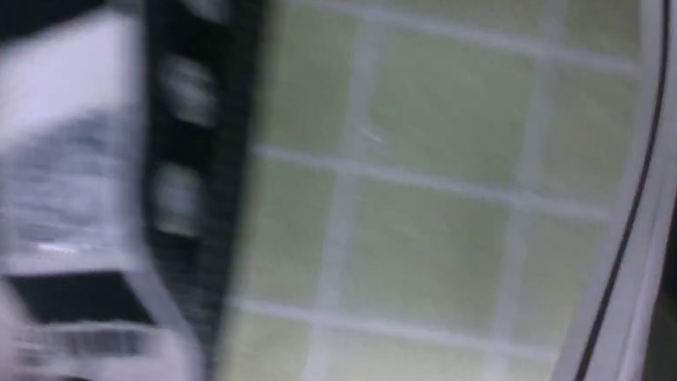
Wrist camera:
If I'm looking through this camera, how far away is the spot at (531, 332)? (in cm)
21.5
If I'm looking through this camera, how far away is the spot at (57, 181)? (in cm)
12.0
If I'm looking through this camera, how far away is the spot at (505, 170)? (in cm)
21.0
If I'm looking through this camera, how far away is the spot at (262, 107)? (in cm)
20.4
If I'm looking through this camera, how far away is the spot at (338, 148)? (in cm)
20.7
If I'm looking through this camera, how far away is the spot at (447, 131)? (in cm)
20.8
